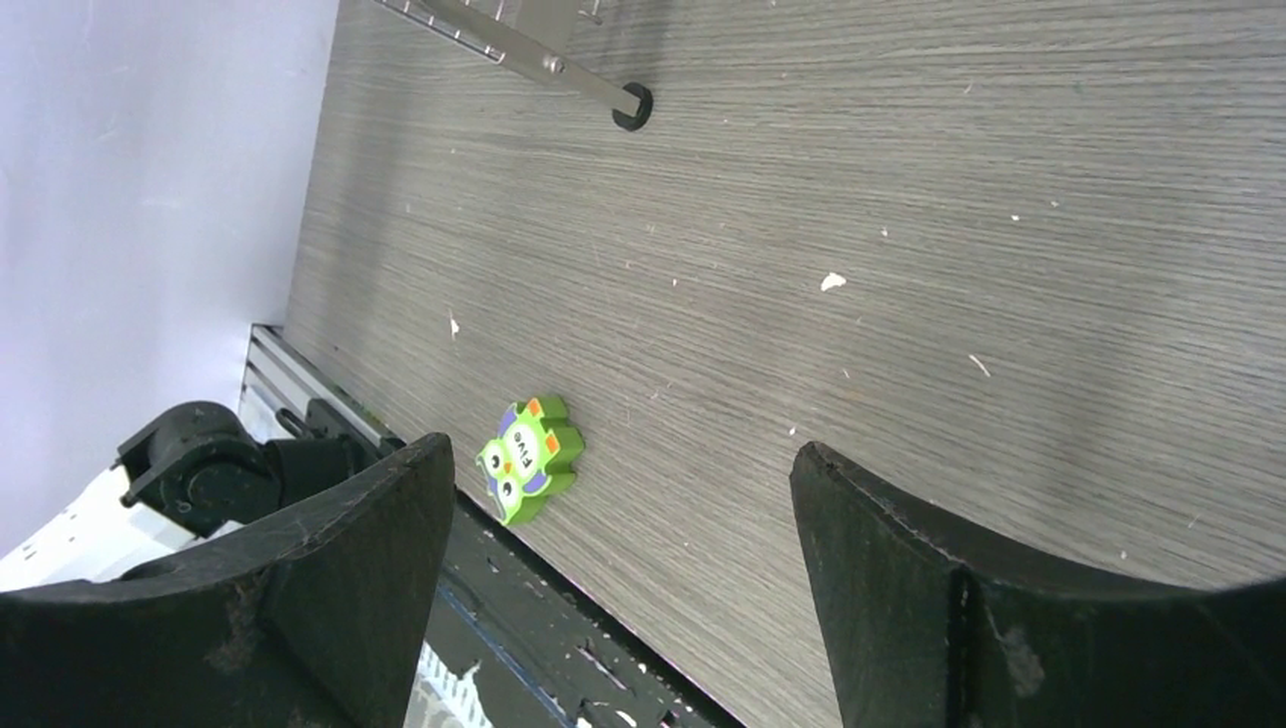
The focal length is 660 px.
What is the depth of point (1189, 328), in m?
0.186
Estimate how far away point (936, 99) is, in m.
0.238
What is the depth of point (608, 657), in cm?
33.8
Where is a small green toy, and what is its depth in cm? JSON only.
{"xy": [523, 458], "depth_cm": 36.4}
